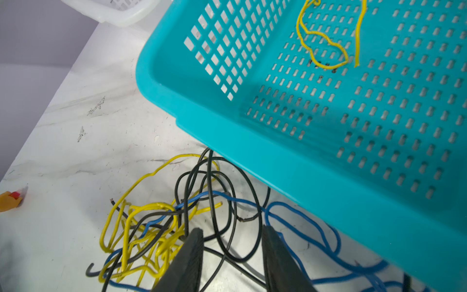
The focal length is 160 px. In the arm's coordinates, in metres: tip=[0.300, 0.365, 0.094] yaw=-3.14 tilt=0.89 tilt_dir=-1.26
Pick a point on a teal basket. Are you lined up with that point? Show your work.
Teal basket: at (352, 138)
Going straight down, the gripper lands at: (255, 224)
Gap right in the picture ≈ 0.095 m
Gap up in the picture ≈ 0.069 m
Picture right, in the arm's axes = (cos(yaw), sin(yaw)) = (cos(-3.14), sin(-3.14)) = (-1.000, -0.002)
Picture up, in the arm's axes = (-sin(yaw), cos(yaw)) = (0.002, -1.000)
Move = gap right * picture right + gap up * picture up = 0.095 * (-1.000, -0.002) + 0.069 * (0.002, -1.000) = (-0.095, -0.069) m
New position = tip + move = (0.300, 0.365) + (-0.095, -0.069) = (0.205, 0.296) m
Length of the move = sqrt((-0.095)^2 + (-0.069)^2) = 0.117 m
Lined up (within 0.02 m)? 0.117 >= 0.02, so no
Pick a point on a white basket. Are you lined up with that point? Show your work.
White basket: at (119, 12)
Going straight down, the gripper lands at: (255, 224)
Gap right in the picture ≈ -0.093 m
Gap up in the picture ≈ 0.171 m
Picture right, in the arm's axes = (cos(yaw), sin(yaw)) = (cos(-3.14), sin(-3.14)) = (-1.000, -0.002)
Picture up, in the arm's axes = (-sin(yaw), cos(yaw)) = (0.002, -1.000)
Move = gap right * picture right + gap up * picture up = -0.093 * (-1.000, -0.002) + 0.171 * (0.002, -1.000) = (0.093, -0.171) m
New position = tip + move = (0.300, 0.365) + (0.093, -0.171) = (0.393, 0.194) m
Length of the move = sqrt(0.093^2 + (-0.171)^2) = 0.195 m
Lined up (within 0.02 m)? 0.195 >= 0.02, so no
